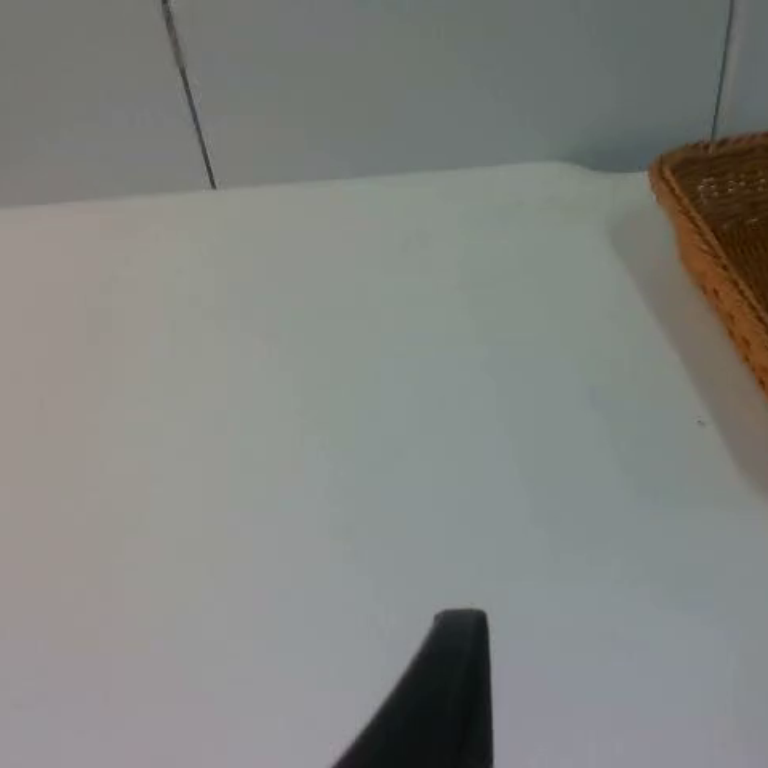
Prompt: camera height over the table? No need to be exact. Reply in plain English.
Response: It's 41 cm up.

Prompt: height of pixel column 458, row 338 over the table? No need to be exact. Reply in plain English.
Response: Its height is 0 cm.

